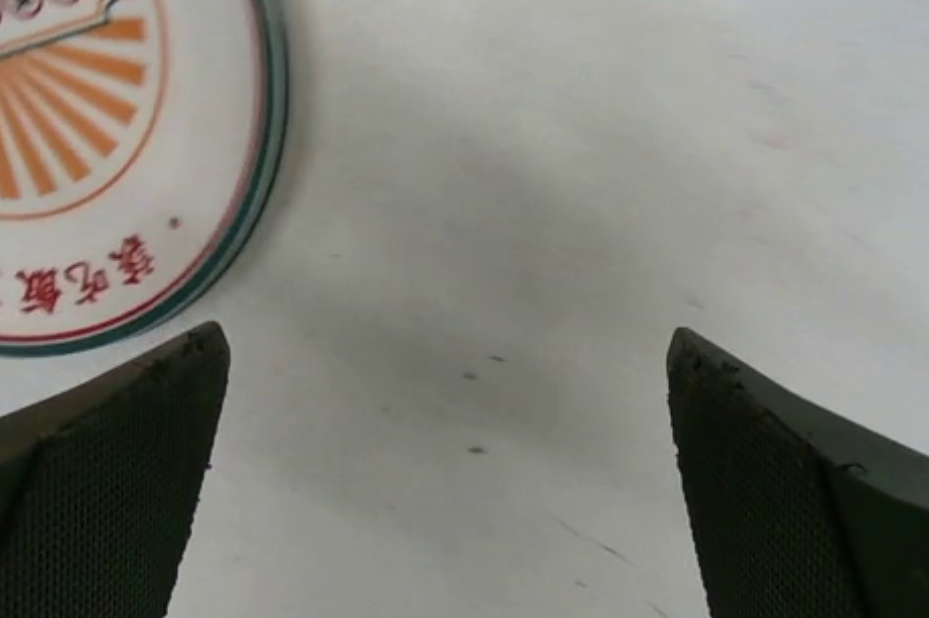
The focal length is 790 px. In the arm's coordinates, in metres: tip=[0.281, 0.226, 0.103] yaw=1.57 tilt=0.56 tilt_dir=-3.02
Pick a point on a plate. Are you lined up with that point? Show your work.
Plate: pixel (61, 73)
Where the gripper would land: (480, 215)
Error right in the image ≈ -0.117 m
Error up in the image ≈ 0.041 m
Image right, in the arm's axes = (cos(yaw), sin(yaw)) = (cos(1.57), sin(1.57)) = (0.001, 1.000)
Image up, in the arm's axes = (-sin(yaw), cos(yaw)) = (-1.000, 0.001)
Move = error right × image right + error up × image up = -0.117 × (0.001, 1.000) + 0.041 × (-1.000, 0.001) = (-0.041, -0.117) m
New position = tip + move = (0.281, 0.226) + (-0.041, -0.117) = (0.240, 0.109) m
Distance to move = √((-0.041)² + (-0.117)²) = 0.124 m
Lined up (within 0.02 m)? 0.124 ≥ 0.02, so no
